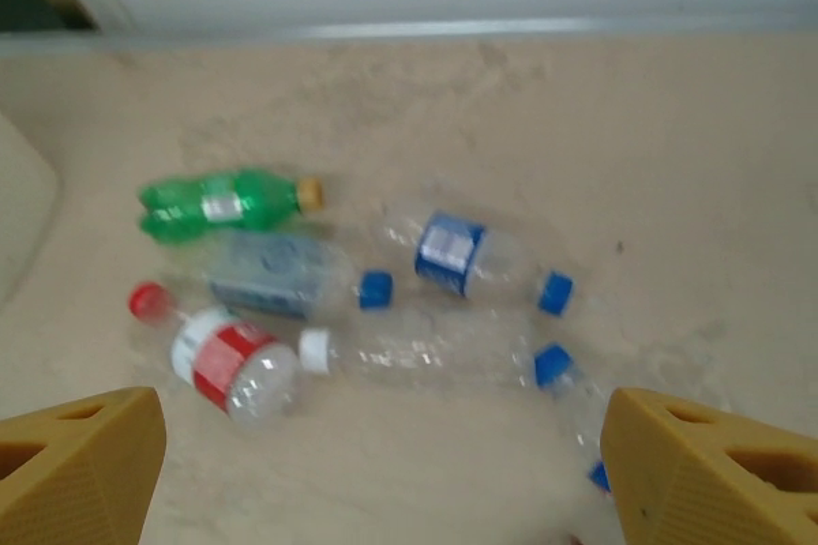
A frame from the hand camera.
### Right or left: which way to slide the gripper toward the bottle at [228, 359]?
Confirmed: left.

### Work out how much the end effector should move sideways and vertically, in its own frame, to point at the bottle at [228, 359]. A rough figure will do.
You'd move 10cm left and 17cm down.

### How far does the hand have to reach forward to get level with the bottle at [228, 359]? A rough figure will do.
Still 21cm.

